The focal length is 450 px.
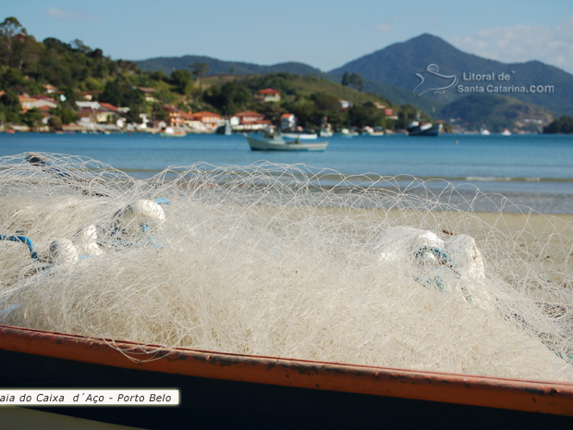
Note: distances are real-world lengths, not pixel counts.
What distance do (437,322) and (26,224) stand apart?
3.71 meters

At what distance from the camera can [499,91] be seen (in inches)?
774

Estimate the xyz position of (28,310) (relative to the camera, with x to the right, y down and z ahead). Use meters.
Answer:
(-1.56, 0.58, 2.76)

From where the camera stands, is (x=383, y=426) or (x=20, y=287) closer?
(x=383, y=426)

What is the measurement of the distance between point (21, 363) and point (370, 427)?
2.00m

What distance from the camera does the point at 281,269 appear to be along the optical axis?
8.79ft

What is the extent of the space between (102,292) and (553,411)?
2284mm

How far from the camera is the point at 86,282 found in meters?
2.61

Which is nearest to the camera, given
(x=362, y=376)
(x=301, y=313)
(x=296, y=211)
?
(x=362, y=376)

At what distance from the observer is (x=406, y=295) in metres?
2.61

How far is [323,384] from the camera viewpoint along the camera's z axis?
2.10 meters

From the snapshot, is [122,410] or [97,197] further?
[97,197]

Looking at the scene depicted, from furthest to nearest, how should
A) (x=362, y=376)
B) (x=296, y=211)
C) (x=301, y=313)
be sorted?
(x=296, y=211) > (x=301, y=313) > (x=362, y=376)

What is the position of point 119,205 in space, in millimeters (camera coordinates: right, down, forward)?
(-1244, -69, 3398)

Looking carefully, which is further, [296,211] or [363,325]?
[296,211]

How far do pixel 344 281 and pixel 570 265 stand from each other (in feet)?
17.0

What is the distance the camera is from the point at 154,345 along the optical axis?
234cm

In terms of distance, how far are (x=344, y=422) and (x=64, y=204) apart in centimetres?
309

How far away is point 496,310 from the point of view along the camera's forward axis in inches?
108

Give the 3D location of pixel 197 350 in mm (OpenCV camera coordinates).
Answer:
(-443, 676, 2264)

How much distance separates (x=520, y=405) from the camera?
1.94 m

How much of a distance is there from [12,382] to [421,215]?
3279mm

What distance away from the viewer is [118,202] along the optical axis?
137 inches
